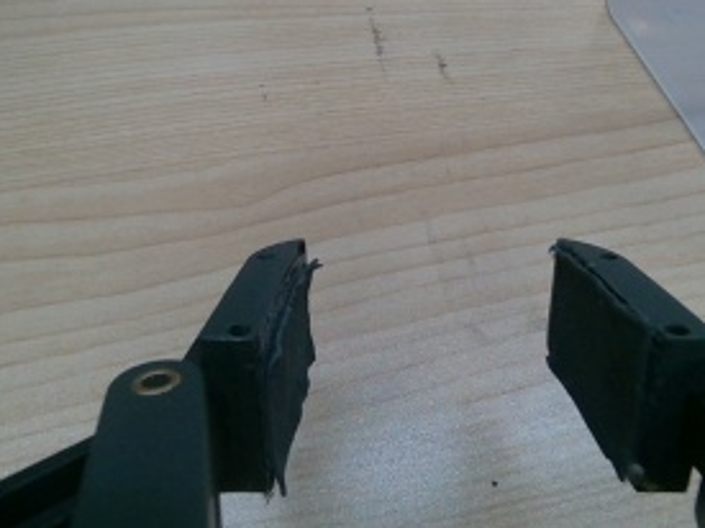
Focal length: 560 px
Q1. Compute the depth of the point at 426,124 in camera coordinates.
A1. The depth of the point at 426,124 is 18.1 centimeters.

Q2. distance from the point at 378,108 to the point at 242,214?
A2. The point at 378,108 and the point at 242,214 sit about 6.0 centimeters from each other.

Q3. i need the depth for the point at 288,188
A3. Looking through the camera, the point at 288,188 is about 16.7 centimeters away.

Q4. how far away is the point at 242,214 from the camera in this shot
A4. The camera is separated from the point at 242,214 by 16.2 centimeters.

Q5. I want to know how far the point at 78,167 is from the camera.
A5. Seen from the camera, the point at 78,167 lies at a depth of 17.2 centimeters.

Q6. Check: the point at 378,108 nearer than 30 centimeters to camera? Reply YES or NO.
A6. YES

